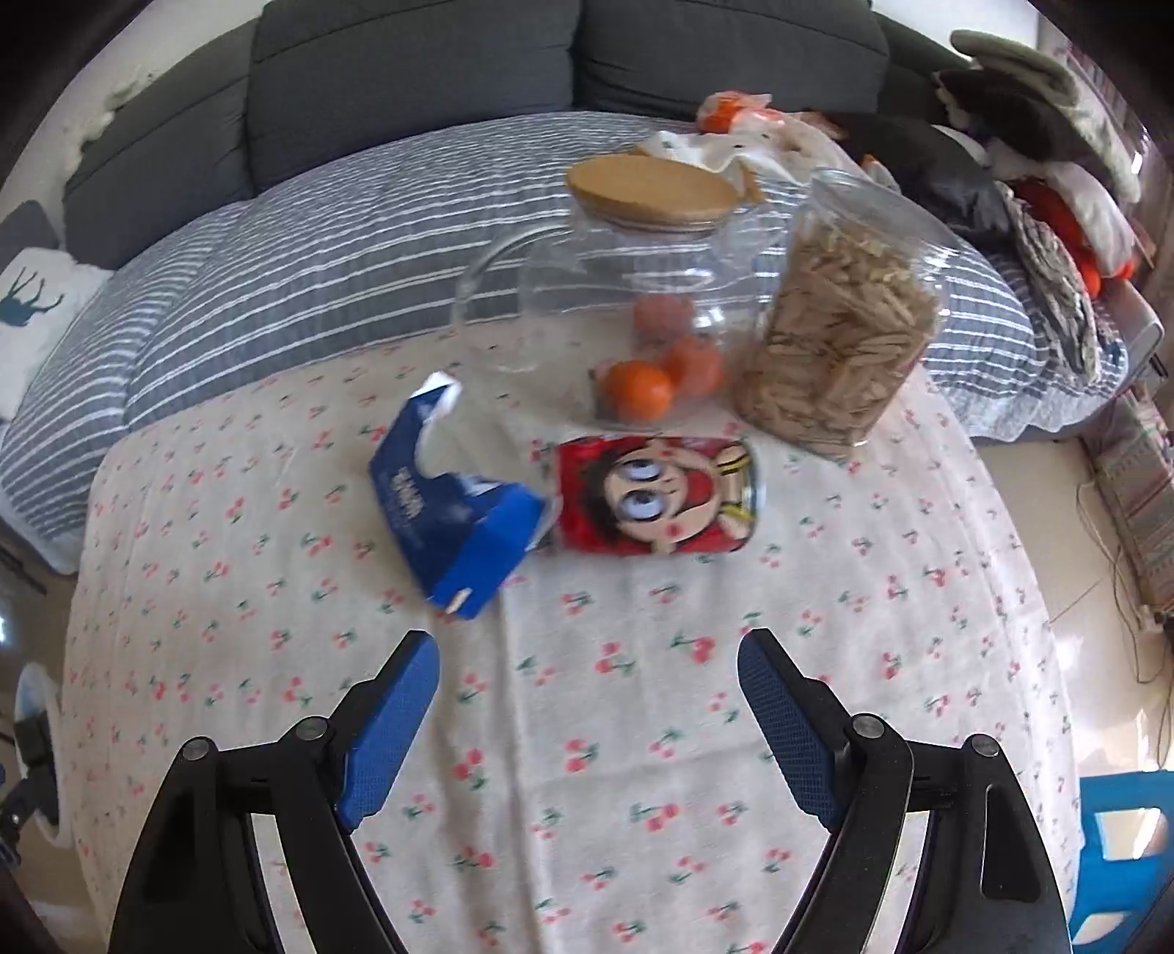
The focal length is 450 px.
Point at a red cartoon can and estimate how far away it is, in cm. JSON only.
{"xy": [633, 494], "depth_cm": 17.5}
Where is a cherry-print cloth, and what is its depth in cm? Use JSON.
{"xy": [588, 793], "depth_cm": 15.9}
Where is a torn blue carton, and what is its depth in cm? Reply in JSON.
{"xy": [462, 531], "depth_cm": 17.4}
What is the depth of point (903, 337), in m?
0.164
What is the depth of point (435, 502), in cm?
18.4
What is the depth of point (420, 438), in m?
0.197
